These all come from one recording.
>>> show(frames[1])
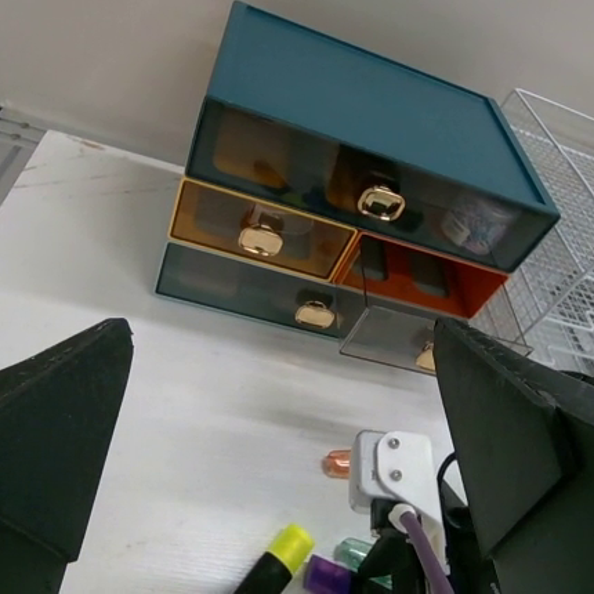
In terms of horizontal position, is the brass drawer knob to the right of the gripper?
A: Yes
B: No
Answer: A
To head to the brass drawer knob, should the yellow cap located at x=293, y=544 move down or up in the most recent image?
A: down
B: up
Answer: B
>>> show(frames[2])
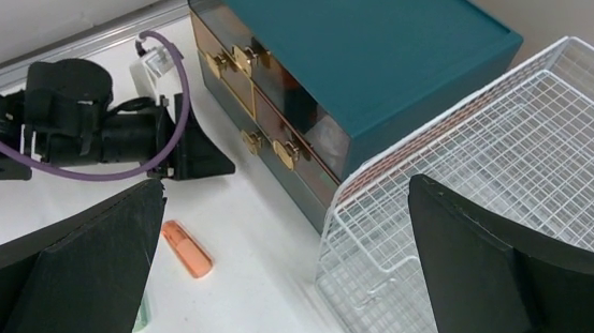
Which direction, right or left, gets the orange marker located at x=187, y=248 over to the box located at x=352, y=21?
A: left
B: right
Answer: B
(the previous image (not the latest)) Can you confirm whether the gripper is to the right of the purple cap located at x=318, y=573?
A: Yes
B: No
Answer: B
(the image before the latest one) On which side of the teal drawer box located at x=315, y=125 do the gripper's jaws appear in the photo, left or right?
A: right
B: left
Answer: B
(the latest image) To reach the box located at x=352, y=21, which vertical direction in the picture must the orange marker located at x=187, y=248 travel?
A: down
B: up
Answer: B
